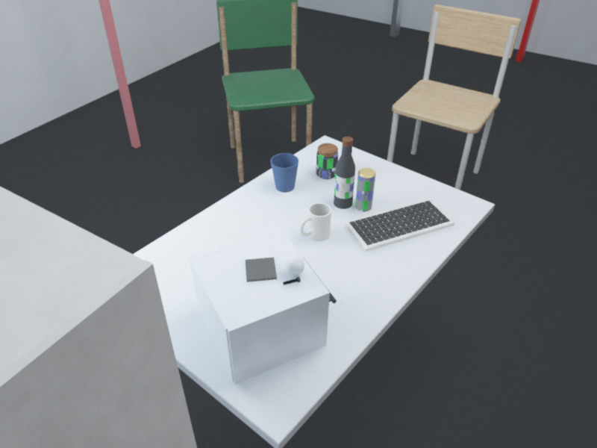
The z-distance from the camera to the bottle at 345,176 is 1.5 meters.
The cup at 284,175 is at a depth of 1.6 meters.
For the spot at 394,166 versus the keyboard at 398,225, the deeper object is the spot at 394,166.
